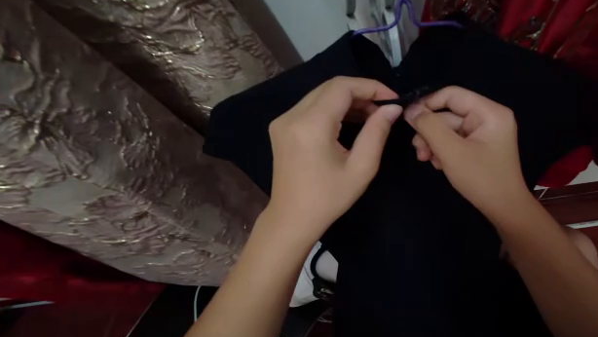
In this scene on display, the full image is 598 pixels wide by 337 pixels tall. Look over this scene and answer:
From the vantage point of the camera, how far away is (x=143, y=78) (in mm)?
488

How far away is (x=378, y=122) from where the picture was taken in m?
0.21

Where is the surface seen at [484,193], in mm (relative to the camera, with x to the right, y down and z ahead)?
(128, 20, 191)

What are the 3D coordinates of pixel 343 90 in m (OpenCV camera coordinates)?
(0.028, -0.059, 0.196)

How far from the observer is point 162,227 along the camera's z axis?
464 millimetres

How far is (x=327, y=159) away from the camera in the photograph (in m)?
0.20

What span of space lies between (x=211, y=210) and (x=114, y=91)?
0.699 ft

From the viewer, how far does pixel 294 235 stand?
21.7 centimetres

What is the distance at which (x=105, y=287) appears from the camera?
27.41 inches

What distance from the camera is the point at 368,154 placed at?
0.678ft

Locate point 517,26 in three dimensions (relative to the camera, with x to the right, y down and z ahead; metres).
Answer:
(0.289, -0.252, 0.398)

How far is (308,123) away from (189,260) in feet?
1.43

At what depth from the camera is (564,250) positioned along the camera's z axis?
16.8cm

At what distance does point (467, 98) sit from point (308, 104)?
110mm

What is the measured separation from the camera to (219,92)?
0.48 meters
